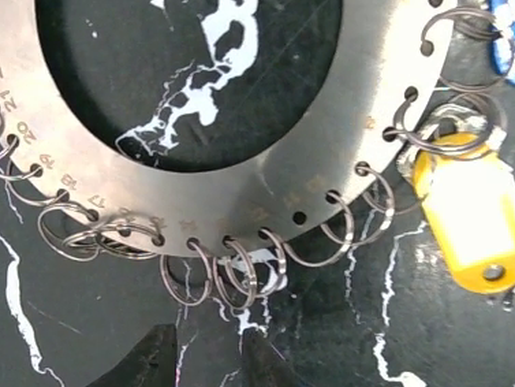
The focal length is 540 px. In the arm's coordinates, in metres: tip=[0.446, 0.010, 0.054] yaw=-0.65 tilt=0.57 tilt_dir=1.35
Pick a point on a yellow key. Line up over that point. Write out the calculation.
Yellow key: pixel (467, 205)
Going straight down, the gripper lands at: (234, 295)
Gap right in the picture ≈ 0.066 m
Gap up in the picture ≈ 0.037 m
Picture right, in the arm's axes = (cos(yaw), sin(yaw)) = (cos(-0.65), sin(-0.65)) = (0.796, -0.605)
Picture up, in the arm's axes = (-sin(yaw), cos(yaw)) = (0.605, 0.796)
Move = gap right × picture right + gap up × picture up = 0.066 × (0.796, -0.605) + 0.037 × (0.605, 0.796) = (0.075, -0.010) m
Target = tip + move = (0.446, 0.010) + (0.075, -0.010) = (0.521, 0.000) m
Distance to move = √(0.075² + (-0.010)²) = 0.076 m
Lined up before the move (within 0.02 m)? 0.076 ≥ 0.02, so no
